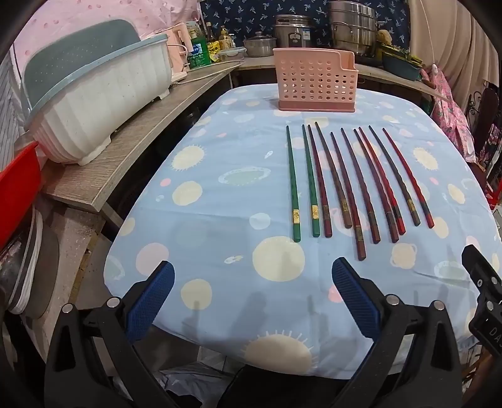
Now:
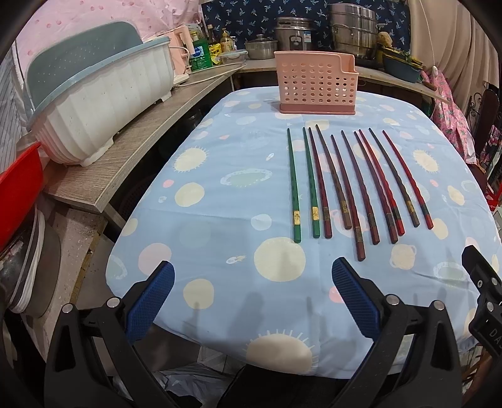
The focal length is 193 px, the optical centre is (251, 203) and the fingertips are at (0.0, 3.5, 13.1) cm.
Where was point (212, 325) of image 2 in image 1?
[211, 326]
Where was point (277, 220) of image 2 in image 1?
[275, 219]
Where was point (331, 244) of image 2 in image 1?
[331, 243]
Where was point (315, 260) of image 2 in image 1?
[315, 259]
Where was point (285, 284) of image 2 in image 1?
[284, 283]
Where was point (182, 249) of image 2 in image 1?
[180, 249]
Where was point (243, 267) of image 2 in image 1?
[242, 267]
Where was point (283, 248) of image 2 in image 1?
[282, 247]
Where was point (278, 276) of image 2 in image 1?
[277, 276]
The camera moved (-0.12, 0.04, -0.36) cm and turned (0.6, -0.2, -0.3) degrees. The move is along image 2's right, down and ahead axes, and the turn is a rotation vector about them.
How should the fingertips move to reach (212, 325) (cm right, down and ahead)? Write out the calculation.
In image 1: (211, 326)
Lens distortion: too large to triangulate
Estimated depth ≈ 15.7 cm
Right of the camera ≈ -3.8 cm
Down from the camera ≈ 11.8 cm
From the fingertips = (right, down, depth) - fingertips = (-3.8, 11.8, 15.7) - (0.0, 3.5, 13.1) = (-3.8, 8.3, 2.6) cm
If I closed now, would that point be between the fingertips? no
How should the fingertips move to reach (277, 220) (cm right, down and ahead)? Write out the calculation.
In image 1: (275, 219)
Lens distortion: small
With the camera's turn undone = (275, 219) rotated by (-0.6, 0.2, 0.3) degrees = (276, 221)
Parallax in x = 276 - 277 = -1 px, too small to triangulate
Estimated depth ≈ 22.6 cm
Right of the camera = (x - centre x) · depth / focal length = (277 - 251) · 22.6 / 193 = 3.0 cm
Down from the camera = (y - centre y) · depth / focal length = (220 - 203) · 22.6 / 193 = 2.0 cm
From the fingertips = (right, down, depth) - fingertips = (3.0, 2.0, 22.6) - (0.0, 3.5, 13.1) = (3.0, -1.5, 9.5) cm
If I closed now, would that point be between the fingertips? no
